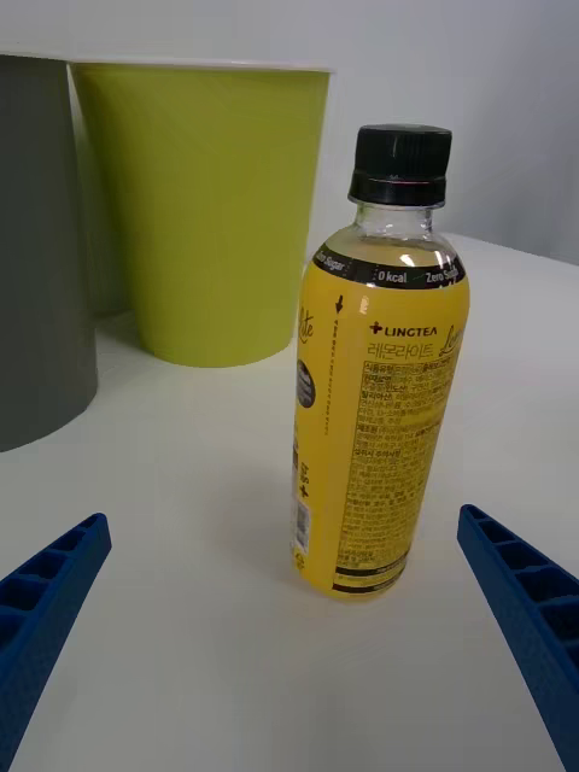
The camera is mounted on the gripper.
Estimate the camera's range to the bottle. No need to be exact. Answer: 15 centimeters
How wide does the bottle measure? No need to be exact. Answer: 6 centimeters
